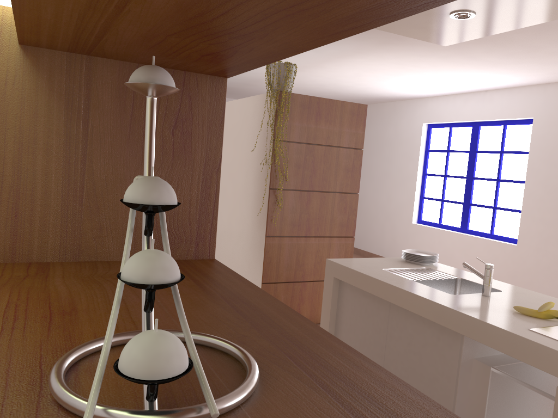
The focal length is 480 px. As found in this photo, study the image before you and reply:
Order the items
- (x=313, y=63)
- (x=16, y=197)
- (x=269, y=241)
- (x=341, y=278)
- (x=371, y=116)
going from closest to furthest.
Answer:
(x=16, y=197)
(x=341, y=278)
(x=269, y=241)
(x=313, y=63)
(x=371, y=116)

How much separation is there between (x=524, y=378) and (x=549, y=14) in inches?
77.1

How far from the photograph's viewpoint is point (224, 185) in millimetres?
4943

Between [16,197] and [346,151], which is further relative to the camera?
[346,151]

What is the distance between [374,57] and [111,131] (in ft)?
14.4

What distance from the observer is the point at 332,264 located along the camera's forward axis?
3.21 m

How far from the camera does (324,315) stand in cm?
328

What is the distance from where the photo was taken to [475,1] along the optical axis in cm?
258

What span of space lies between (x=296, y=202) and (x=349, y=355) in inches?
147

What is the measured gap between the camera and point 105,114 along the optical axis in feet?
2.06

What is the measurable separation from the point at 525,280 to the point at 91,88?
567 cm

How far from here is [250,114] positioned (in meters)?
4.39

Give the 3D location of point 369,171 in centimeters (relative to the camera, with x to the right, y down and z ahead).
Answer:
(148, -62, 791)

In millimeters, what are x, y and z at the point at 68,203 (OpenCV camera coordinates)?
(-269, -7, 620)

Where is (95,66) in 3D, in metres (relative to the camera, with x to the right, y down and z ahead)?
(-0.23, -0.18, 0.61)

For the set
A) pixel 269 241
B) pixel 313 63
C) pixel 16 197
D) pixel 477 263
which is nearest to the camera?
pixel 16 197

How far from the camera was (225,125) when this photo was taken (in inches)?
196

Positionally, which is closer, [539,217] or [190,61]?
[190,61]

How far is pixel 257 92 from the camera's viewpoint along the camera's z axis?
24.9 feet

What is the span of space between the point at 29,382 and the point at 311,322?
9.8 inches

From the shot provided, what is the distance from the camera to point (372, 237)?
7.79 m

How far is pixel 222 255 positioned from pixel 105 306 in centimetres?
451

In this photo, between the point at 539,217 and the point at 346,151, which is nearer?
the point at 346,151
